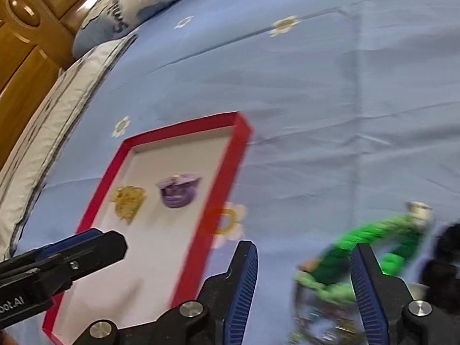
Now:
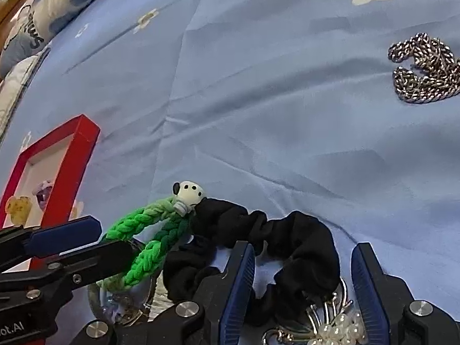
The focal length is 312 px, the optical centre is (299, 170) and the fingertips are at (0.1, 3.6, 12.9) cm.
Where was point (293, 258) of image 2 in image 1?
out of view
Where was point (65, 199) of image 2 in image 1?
[220, 199]
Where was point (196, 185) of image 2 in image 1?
[429, 206]
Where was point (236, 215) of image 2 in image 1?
out of view
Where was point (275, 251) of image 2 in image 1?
out of view
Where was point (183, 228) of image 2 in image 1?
[422, 244]
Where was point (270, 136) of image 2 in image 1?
out of view
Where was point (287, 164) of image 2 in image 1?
out of view
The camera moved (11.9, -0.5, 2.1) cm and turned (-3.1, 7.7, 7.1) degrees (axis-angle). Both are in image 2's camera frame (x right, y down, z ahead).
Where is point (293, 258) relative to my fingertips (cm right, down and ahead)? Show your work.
In image 1: out of view, so can't triangulate
Depth ≈ 12.2 cm
Right of the camera ≈ -0.2 cm
Down from the camera ≈ 3.6 cm
From the fingertips = (right, down, depth) − fingertips = (-0.2, 3.6, 12.2) − (0.1, 3.6, 12.9) = (-0.3, 0.0, -0.7) cm
If I closed now, would that point be between the fingertips? yes
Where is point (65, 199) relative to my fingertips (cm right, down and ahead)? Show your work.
In image 1: (220, 199)
Lens distortion: too large to triangulate
Depth ≈ 23.4 cm
Right of the camera ≈ -22.1 cm
Down from the camera ≈ 2.7 cm
From the fingertips = (right, down, depth) − fingertips = (-22.1, 2.7, 23.4) − (0.1, 3.6, 12.9) = (-22.2, -0.9, 10.5) cm
If I closed now, would that point be between the fingertips? no
